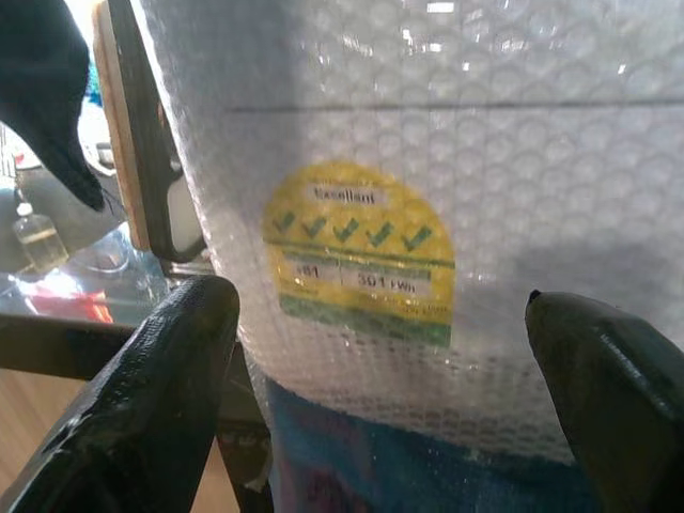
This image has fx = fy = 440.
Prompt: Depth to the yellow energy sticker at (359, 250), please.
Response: 16.5 centimetres

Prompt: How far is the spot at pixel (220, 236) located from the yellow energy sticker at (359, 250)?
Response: 6.7 centimetres

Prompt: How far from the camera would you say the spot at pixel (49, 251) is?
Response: 92.5 centimetres

